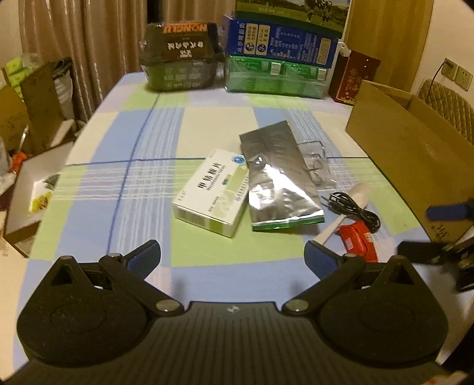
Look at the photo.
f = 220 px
Identify whichever of the dark wrapped package near (180, 62) and the silver foil pouch near (276, 177) lies farther from the camera.
Answer: dark wrapped package
depth of the open cardboard box near (414, 160)
I need it in centimetres.
Answer: 27.3
Determine the physical width of the white-green medicine box near (212, 192). I need it in centimetres.
Answer: 7.4
distance from camera to the white-green medicine box near (212, 192) (centimetres)?
Answer: 25.5
